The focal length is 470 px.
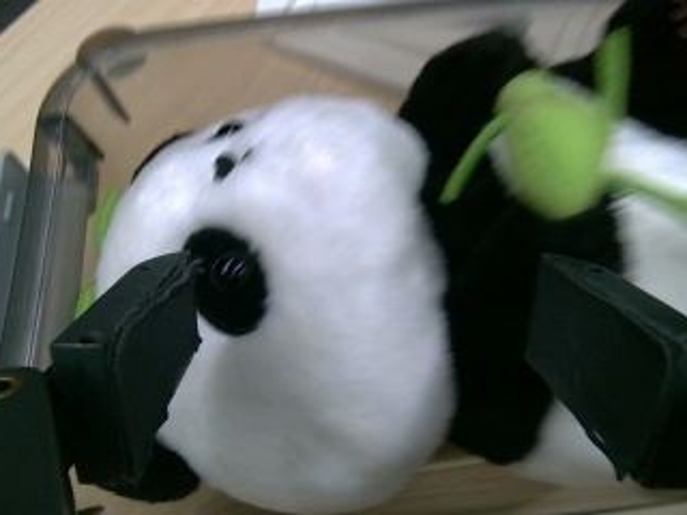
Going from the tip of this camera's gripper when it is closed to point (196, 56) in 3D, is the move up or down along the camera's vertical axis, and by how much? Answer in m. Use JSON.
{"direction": "up", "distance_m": 0.079}

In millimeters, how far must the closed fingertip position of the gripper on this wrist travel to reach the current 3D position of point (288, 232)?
27

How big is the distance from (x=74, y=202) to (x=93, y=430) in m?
0.096

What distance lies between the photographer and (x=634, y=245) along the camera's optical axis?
0.415 feet

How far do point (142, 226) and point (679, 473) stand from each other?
0.415 ft

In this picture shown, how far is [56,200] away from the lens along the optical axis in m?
0.131

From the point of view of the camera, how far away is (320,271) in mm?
125

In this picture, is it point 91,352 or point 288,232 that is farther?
point 288,232

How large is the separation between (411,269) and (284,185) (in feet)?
0.139

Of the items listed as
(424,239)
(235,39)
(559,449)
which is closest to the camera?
(559,449)

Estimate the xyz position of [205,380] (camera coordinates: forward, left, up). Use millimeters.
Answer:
(122, 37, -33)

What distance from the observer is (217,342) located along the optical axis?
120mm

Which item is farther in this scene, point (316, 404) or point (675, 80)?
point (675, 80)

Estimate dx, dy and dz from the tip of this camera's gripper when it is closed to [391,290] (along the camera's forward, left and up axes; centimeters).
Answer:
(1.4, -0.9, -0.2)

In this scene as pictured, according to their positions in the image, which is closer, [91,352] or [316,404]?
[91,352]

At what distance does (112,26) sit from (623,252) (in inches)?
14.30

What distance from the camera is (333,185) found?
12.9 cm

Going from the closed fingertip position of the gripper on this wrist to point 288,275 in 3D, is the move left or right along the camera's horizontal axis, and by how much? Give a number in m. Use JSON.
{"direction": "left", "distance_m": 0.019}

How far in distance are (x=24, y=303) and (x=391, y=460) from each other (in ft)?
0.348

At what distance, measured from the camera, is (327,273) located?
4.94 inches

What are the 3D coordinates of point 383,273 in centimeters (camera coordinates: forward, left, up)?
(12.7, -1.1, -0.4)

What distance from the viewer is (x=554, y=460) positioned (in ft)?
0.407

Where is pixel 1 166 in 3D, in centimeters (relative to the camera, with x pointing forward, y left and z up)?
(14.1, 10.8, 2.9)

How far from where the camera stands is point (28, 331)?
0.370 feet

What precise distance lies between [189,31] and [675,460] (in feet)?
0.558

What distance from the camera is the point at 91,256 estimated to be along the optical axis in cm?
14.1

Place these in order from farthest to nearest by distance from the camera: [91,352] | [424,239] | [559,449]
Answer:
[424,239], [559,449], [91,352]
